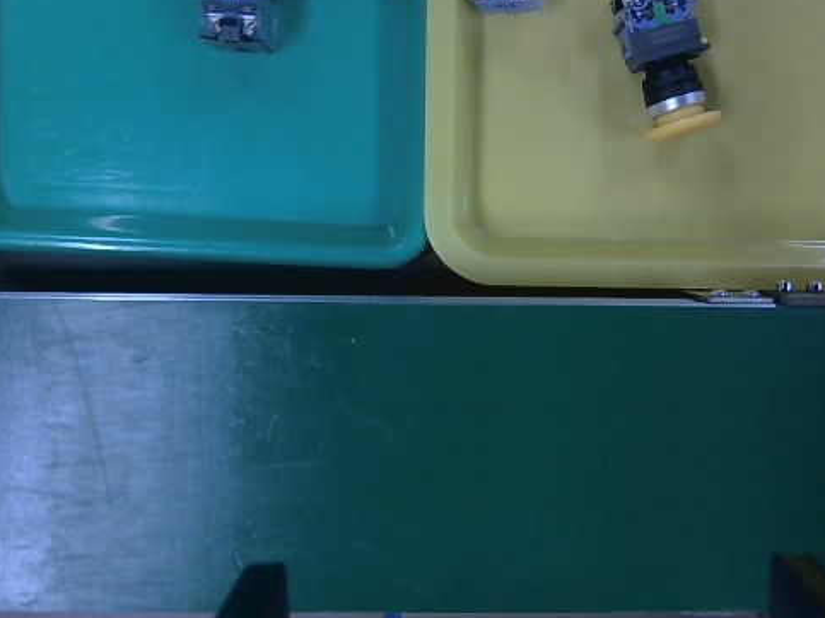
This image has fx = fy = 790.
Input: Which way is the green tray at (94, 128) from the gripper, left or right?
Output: The green tray at (94, 128) is positioned to the gripper's left.
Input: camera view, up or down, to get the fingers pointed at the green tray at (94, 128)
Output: To be aimed dead at the green tray at (94, 128), I should move in my camera view up.
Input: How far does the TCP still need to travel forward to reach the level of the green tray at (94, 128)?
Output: Along the tool axis, the green tray at (94, 128) sits beyond the tool tip by 268 mm.
